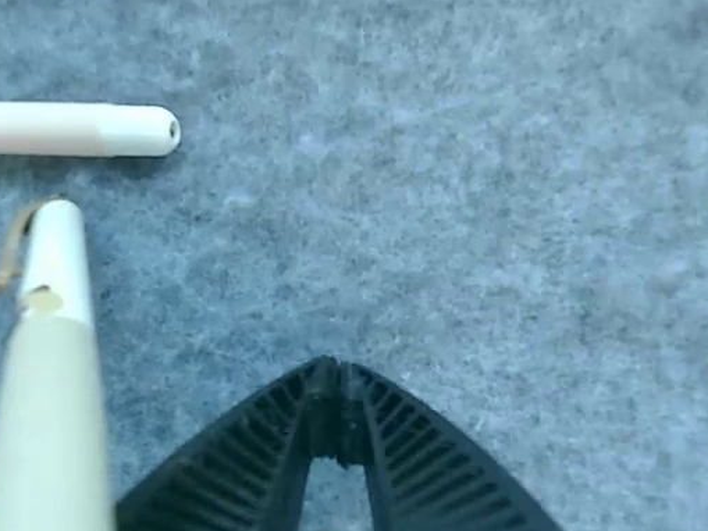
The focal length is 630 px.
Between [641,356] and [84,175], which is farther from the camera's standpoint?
[84,175]

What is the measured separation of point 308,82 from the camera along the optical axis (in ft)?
0.470

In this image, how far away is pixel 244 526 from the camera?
0.278 ft

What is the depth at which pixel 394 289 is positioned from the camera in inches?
5.32

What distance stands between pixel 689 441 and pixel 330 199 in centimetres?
8.9

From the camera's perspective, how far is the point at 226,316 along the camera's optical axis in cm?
13.9

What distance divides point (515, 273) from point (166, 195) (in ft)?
0.262

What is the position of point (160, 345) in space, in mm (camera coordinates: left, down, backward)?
(42, 18, -140)

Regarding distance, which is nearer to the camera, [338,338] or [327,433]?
[327,433]

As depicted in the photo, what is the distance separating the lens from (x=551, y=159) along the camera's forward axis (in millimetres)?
134

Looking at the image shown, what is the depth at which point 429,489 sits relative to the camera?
3.55 inches

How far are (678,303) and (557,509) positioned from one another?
0.049 m

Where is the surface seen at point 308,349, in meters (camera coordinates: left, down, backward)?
(0.010, 0.018, -0.136)

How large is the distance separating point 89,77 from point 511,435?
12.6 cm

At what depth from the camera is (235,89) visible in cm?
14.5

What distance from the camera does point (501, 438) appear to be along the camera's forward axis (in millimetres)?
129

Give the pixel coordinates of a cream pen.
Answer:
(47,395)
